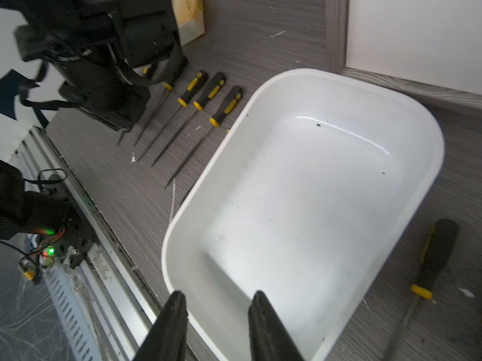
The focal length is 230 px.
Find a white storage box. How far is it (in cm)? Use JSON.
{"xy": [296, 194], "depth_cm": 25.0}
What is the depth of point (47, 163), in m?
0.514
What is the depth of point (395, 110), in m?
0.184
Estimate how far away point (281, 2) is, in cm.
35.3
